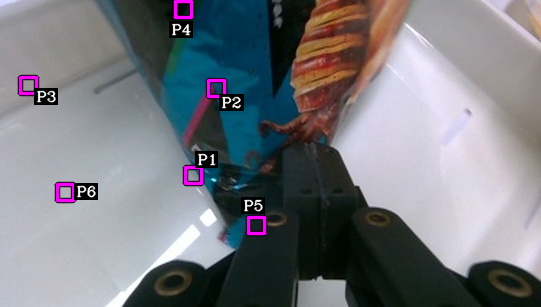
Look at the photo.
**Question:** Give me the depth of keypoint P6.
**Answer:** Keypoint P6 has a depth from the camera of 0.12 m.

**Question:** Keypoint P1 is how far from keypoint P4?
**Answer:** Keypoint P4 and keypoint P1 are 0.07 m apart.

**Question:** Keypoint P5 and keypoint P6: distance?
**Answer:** distance from keypoint P5 to keypoint P6 is roughly 0.09 m

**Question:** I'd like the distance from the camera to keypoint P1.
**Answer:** Seen from the camera, keypoint P1 lies at a depth of 0.13 m.

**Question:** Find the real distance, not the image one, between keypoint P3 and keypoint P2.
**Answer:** A string stretched from keypoint P3 to keypoint P2 would measure 0.09 m.

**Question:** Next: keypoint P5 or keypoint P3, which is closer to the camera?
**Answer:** Weighing keypoint P5 against keypoint P3 for camera distance, the nearer is keypoint P5.

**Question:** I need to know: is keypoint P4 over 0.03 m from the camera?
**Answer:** Yep.

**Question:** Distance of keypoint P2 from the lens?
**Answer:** By my estimate, keypoint P2 is 0.09 m from the camera.

